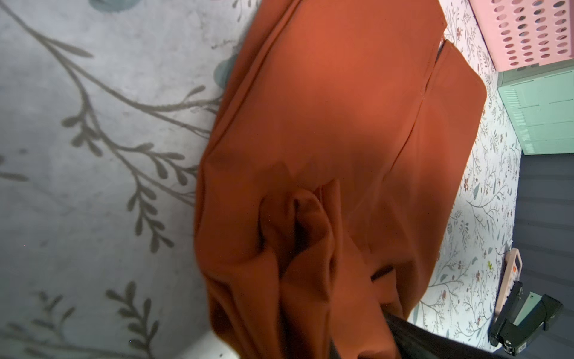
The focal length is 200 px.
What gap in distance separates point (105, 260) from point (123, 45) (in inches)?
2.76

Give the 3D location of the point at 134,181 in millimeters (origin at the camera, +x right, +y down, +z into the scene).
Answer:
(-55, 1, 73)

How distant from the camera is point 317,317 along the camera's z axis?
0.07 m

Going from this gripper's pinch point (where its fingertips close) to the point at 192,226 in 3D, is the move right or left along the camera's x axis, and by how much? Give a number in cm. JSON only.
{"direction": "left", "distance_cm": 4.0}

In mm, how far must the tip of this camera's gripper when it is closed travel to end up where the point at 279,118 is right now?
79

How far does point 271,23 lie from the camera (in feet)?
0.32

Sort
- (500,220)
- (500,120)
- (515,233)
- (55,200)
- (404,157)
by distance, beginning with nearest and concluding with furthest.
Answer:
(55,200)
(404,157)
(500,120)
(500,220)
(515,233)

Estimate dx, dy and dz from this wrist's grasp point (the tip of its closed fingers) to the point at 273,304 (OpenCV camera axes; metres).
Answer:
(-0.005, -0.007, -0.021)

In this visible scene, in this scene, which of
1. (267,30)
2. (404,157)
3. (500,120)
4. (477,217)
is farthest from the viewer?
(500,120)

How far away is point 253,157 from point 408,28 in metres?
0.17

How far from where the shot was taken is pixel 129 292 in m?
0.07

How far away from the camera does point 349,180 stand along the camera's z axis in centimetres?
12.7

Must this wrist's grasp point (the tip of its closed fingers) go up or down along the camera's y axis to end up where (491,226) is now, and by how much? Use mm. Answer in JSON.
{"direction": "down", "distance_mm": 32}

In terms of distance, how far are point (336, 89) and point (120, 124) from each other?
10.4 cm

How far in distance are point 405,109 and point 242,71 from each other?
136 mm

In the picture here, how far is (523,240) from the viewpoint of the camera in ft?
1.61

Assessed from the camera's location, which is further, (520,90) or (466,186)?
(520,90)

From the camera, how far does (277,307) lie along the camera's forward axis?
7.7 cm

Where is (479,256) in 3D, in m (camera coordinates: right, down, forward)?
(0.319, 0.120, 0.332)

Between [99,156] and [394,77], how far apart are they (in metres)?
0.18

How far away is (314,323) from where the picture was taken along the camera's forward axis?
2.71 inches

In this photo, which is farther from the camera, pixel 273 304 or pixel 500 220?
pixel 500 220

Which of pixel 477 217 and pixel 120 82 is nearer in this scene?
pixel 120 82

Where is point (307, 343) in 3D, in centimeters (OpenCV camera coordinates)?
(0.7, 4.6, 6.1)

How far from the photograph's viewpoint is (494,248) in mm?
390

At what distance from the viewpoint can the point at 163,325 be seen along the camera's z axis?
0.263ft

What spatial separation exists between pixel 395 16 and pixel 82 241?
0.711 feet
